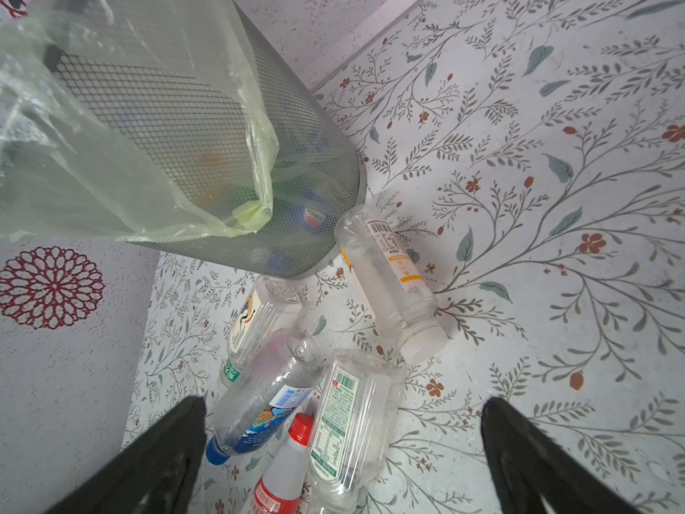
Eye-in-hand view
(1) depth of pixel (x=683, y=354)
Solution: 17.3 centimeters
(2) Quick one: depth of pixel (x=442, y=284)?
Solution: 27.5 centimeters
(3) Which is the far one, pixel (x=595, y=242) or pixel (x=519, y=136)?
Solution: pixel (x=519, y=136)
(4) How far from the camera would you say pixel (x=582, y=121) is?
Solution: 23.9 centimeters
